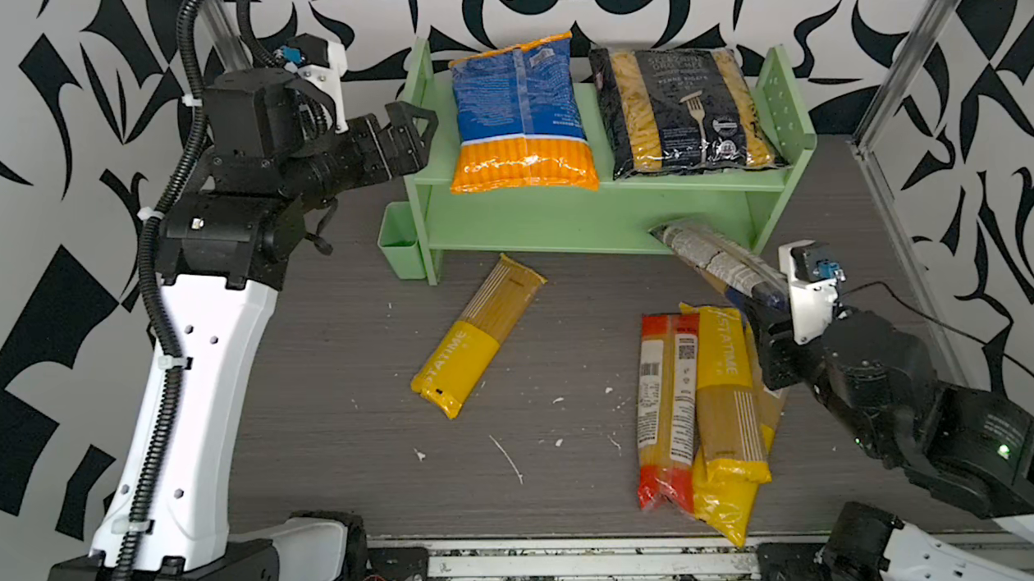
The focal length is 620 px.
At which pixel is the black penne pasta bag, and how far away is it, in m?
(683, 110), 0.802 m
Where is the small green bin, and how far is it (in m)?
(398, 237), 1.053 m
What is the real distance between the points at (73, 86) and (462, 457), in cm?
67.5
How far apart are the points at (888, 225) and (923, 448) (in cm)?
77.1
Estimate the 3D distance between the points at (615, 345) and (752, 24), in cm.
60.1
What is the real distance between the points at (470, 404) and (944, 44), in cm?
98.1
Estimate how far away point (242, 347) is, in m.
0.436
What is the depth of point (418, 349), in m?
0.947
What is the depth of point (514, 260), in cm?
103.0
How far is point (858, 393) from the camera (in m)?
0.476
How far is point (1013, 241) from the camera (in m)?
0.891
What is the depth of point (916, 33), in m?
1.072
